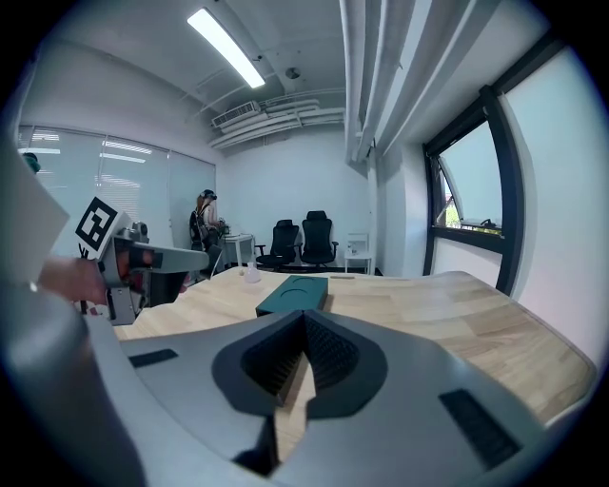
[request] Give the depth of point x=313, y=181 relative to the camera. Give it in m. Reply in plain English.
[reply] I'd estimate 2.55 meters.
[request] ok so point x=354, y=309 and point x=281, y=183, which one is further away from the camera in this shot
Reply in plain English.
[reply] Point x=281, y=183, I'd say.
[request] Any idea how far point x=281, y=183 is from point x=354, y=309? Give it in m. Reply in plain English.
[reply] Straight line: 2.72 meters.
[request] How much farther than point x=269, y=299 is point x=273, y=205 from the camera? Give it in m. Reply in plain English.
[reply] Approximately 2.40 meters.
[request] I'd like the distance from the camera to point x=333, y=169. Give it in m. Reply in plain English.
[reply] About 2.45 meters from the camera.
[request] How far would I have to move to get from point x=313, y=181 to point x=299, y=292 in a straight line? Give it in m. Reply in plain English.
[reply] 2.48 meters or so.
[request] Give me the depth of point x=299, y=292. Give it in m. Reply in plain English.
[reply] About 0.42 meters.
